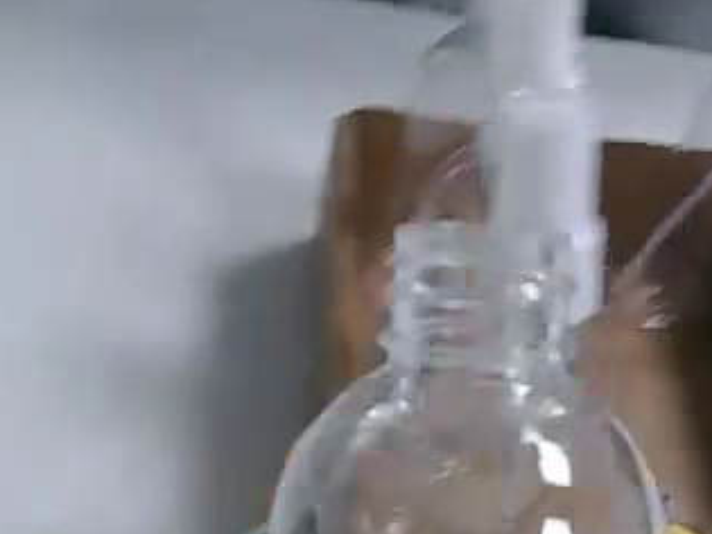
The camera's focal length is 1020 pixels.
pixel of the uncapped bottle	(464,455)
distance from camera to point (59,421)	0.318 meters.
